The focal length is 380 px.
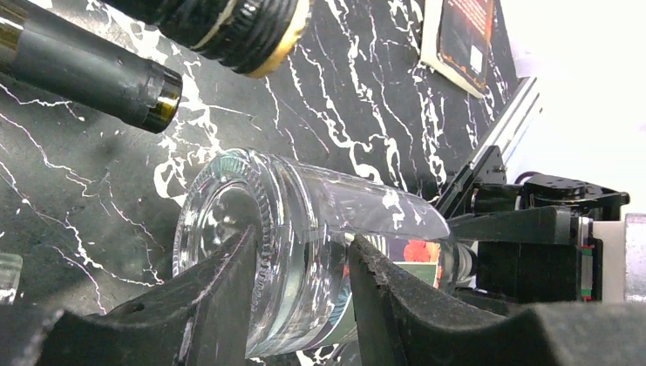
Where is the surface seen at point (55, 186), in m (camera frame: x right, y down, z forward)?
(-0.133, 0.002, 0.180)

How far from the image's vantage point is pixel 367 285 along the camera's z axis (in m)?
0.099

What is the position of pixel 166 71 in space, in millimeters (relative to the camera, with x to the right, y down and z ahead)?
(-68, -49, 162)

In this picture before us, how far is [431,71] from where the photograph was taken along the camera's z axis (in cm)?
42.1

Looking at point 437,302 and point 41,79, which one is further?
point 41,79

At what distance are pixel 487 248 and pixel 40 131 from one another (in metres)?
0.293

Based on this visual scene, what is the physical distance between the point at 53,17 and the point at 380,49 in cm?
27.9

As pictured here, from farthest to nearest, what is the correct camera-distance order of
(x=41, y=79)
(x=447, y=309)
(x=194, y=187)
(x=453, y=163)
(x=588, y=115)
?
(x=588, y=115), (x=453, y=163), (x=194, y=187), (x=41, y=79), (x=447, y=309)

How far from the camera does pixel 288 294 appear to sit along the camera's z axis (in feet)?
0.455

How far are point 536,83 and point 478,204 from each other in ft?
1.023

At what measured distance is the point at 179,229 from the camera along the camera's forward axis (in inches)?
6.90

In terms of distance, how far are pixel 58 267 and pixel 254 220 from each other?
11.4 cm

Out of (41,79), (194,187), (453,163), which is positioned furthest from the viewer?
(453,163)

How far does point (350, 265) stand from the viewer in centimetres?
13.1

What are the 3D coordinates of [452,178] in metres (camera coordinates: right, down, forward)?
(0.157, -0.006, 0.462)

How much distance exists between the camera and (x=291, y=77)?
11.17 inches

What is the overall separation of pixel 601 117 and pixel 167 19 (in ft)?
2.374

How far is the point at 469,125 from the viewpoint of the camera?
19.27 inches

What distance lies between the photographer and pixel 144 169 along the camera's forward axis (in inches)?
8.27

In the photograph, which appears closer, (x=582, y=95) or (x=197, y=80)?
(x=197, y=80)

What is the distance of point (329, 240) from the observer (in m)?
0.151

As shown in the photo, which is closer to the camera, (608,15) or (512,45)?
(608,15)

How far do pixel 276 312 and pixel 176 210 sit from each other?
116mm
